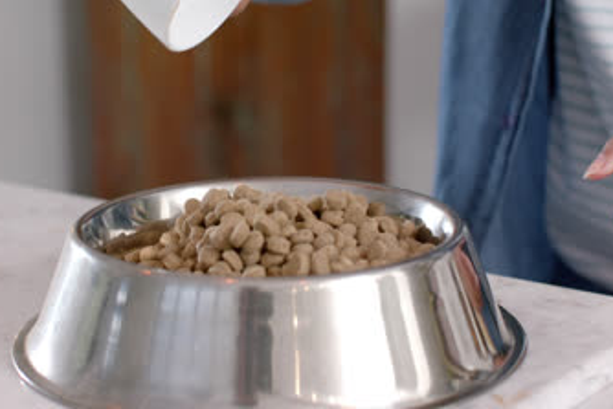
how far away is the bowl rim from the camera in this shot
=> 0.742 meters
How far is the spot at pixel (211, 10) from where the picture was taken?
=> 0.794 meters
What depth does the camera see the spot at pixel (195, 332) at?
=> 0.747 meters
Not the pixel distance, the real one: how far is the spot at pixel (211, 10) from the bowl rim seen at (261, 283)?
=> 0.146 meters
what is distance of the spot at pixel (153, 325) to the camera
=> 0.757 meters
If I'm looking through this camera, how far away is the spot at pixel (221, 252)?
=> 0.802 meters
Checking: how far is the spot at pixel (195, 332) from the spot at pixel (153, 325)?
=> 0.023 meters
